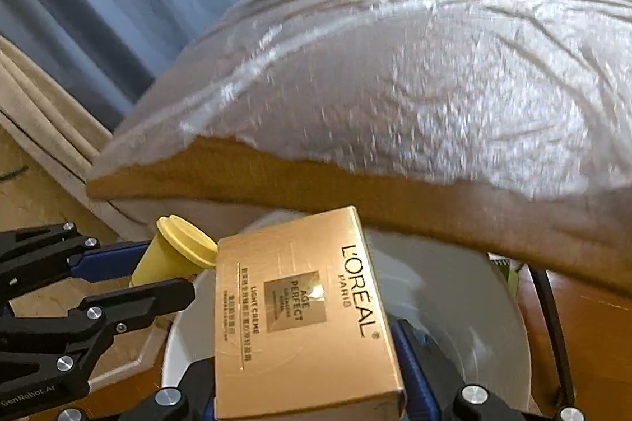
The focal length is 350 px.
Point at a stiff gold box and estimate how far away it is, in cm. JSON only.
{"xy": [305, 362], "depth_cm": 7.8}
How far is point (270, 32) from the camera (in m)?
0.287
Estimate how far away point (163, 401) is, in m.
0.072
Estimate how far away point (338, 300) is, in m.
0.086
